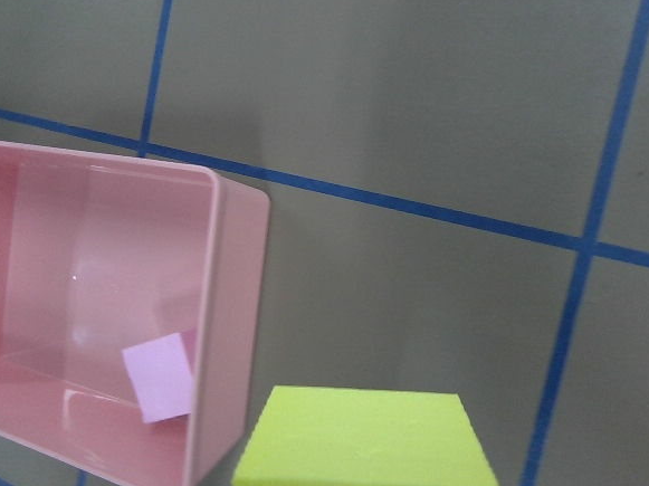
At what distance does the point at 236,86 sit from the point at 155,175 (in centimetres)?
10.9

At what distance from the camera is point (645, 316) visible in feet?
1.160

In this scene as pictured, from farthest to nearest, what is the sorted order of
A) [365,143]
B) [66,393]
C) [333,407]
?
[66,393] > [365,143] > [333,407]

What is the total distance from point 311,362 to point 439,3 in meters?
0.301

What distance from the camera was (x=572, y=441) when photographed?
0.369 metres

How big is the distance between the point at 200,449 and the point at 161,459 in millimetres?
60

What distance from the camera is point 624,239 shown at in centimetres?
35.6

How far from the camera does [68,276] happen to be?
1.698 feet

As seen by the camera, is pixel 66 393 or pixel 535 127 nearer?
pixel 535 127

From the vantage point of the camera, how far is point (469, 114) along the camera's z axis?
1.274 ft

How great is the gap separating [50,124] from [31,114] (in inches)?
1.13

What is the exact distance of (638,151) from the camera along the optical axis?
13.88 inches

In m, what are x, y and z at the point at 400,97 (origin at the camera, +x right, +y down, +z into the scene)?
(0.059, -0.114, 0.405)

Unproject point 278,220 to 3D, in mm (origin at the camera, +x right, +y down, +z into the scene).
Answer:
(-39, -19, 441)

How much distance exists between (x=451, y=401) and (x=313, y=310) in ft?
0.973

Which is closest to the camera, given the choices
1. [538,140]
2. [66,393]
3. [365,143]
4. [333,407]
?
[333,407]

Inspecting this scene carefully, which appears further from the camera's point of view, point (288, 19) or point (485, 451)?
point (288, 19)

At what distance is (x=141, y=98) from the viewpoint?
1.598ft

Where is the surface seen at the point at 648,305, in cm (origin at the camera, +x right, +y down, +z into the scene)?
(21.8, 4.2, 35.3)

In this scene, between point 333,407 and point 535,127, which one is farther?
point 535,127

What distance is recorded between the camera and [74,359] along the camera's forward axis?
0.517 m

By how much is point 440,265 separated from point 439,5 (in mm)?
199

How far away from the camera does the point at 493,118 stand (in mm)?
383
